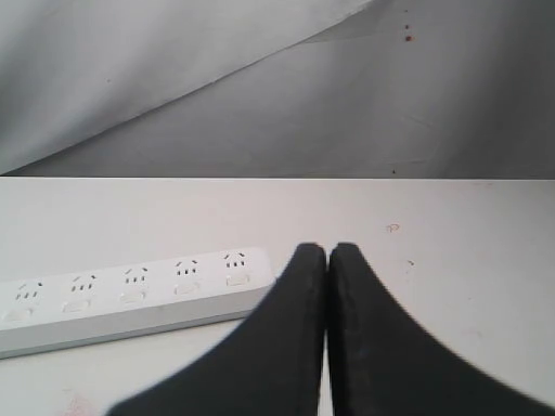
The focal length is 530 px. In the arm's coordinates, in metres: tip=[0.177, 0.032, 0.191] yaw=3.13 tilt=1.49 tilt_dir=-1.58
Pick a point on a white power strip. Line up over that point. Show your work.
White power strip: at (52, 312)
Spot straight below the gripper: below the image
Error right in the image ≈ -0.204 m
Error up in the image ≈ 0.225 m
Image right, in the arm's axes = (cos(yaw), sin(yaw)) = (cos(3.13), sin(3.13)) = (-1.000, 0.012)
Image up, in the arm's axes = (-sin(yaw), cos(yaw)) = (-0.012, -1.000)
Move = error right × image right + error up × image up = -0.204 × (-1.000, 0.012) + 0.225 × (-0.012, -1.000) = (0.201, -0.227) m
New position = tip + move = (0.177, 0.032) + (0.201, -0.227) = (0.378, -0.195) m
Length of the move = √(0.201² + (-0.227)²) = 0.303 m
Lined up before moving (within 0.02 m)? 0.303 ≥ 0.02, so no
